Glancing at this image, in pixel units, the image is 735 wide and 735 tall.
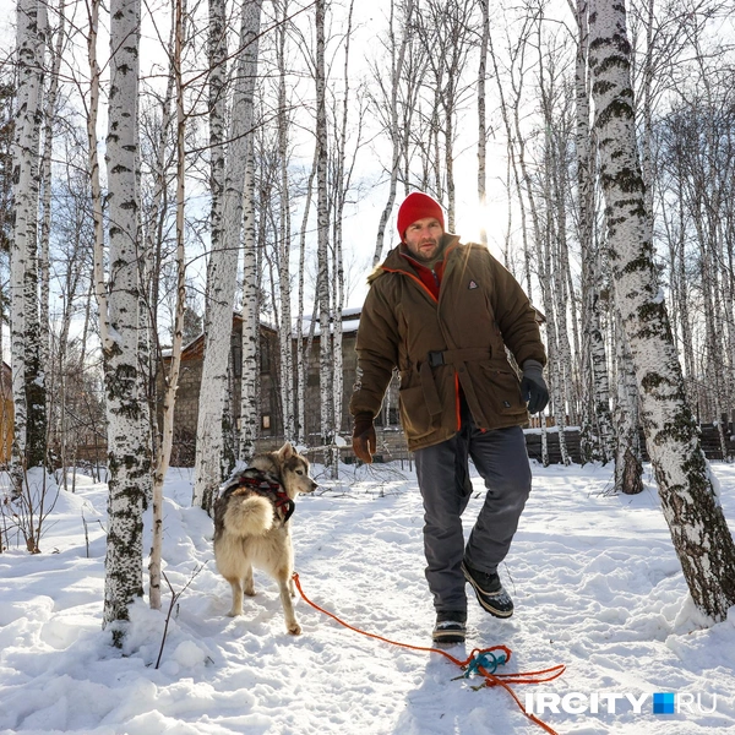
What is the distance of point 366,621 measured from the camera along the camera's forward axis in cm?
347

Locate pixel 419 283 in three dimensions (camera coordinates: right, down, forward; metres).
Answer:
(0.31, -0.49, 3.17)

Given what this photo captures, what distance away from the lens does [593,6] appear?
340cm

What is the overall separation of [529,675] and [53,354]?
8937mm

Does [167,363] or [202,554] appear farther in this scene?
[167,363]

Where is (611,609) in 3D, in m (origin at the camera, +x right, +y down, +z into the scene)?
(1.47, 1.45, 3.24)

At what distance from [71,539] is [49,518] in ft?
5.10

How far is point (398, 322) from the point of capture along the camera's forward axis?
327 centimetres

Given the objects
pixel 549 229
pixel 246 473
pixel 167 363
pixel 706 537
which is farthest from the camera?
pixel 167 363

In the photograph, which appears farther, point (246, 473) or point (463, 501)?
point (246, 473)

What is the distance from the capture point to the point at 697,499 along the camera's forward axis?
2840 mm

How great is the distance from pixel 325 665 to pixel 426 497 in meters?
1.02

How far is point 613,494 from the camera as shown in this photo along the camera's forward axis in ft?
26.9

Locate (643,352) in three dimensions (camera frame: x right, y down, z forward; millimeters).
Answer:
(1556, -86, 3035)

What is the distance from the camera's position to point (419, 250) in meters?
3.36

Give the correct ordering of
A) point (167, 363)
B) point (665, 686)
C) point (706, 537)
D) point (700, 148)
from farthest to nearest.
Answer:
point (167, 363) → point (700, 148) → point (706, 537) → point (665, 686)

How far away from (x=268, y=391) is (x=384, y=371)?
75.6 feet

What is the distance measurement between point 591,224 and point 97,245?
1059 centimetres

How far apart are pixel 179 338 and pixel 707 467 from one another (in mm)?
2918

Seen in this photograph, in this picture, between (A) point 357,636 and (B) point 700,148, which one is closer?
(A) point 357,636

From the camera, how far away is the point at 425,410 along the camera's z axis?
3.03 m

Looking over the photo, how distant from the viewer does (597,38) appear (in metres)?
3.35

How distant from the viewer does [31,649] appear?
2473 mm
